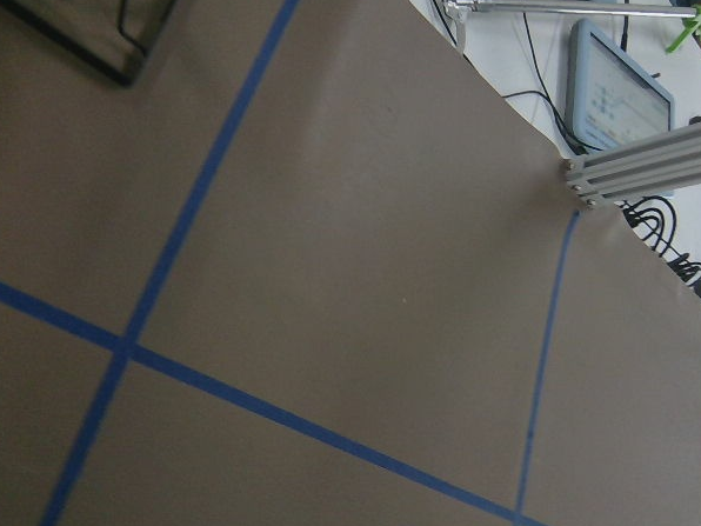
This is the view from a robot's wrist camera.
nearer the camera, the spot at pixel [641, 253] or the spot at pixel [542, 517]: The spot at pixel [542, 517].
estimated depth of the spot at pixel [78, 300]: 33.1 cm.
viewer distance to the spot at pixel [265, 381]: 39.6 cm.
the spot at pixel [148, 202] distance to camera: 36.3 cm.
